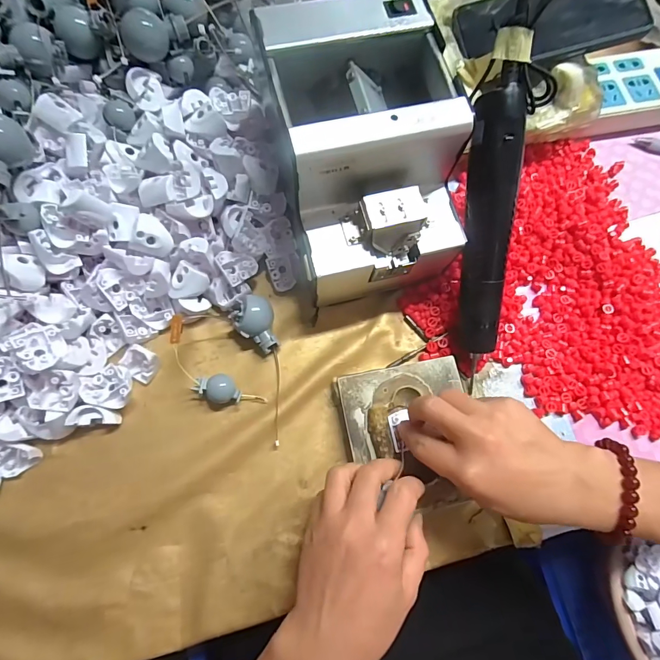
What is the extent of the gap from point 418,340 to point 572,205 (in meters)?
0.21

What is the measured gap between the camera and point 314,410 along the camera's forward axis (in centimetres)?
34.3

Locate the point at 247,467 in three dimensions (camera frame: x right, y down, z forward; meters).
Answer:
(-0.069, 0.115, 0.330)

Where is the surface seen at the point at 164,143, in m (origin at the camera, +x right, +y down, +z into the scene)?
(-0.141, -0.159, 0.334)

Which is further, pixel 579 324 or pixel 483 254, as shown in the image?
pixel 579 324

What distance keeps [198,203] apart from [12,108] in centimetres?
17.2

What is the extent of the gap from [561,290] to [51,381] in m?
0.46

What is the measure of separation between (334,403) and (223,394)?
0.310 feet

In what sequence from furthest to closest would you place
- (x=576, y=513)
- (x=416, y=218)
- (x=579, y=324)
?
(x=579, y=324), (x=416, y=218), (x=576, y=513)

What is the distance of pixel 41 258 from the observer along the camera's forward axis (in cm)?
31.2

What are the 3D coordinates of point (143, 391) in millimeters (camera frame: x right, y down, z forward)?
(-163, 54, 346)

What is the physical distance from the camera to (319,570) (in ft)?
0.79

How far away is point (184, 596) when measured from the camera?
30.9 centimetres

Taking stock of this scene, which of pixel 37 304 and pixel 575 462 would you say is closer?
pixel 575 462

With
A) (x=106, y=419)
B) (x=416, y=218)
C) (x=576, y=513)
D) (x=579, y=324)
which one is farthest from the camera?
(x=579, y=324)

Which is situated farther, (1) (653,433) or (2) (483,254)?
(1) (653,433)

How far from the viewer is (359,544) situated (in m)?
0.23

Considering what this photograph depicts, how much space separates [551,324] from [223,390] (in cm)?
31.0

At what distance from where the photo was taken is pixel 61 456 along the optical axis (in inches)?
12.95

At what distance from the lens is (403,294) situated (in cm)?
37.0

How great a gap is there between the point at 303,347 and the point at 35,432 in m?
0.22

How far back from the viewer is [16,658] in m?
0.30

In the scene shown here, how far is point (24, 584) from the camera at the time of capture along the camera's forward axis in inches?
12.27
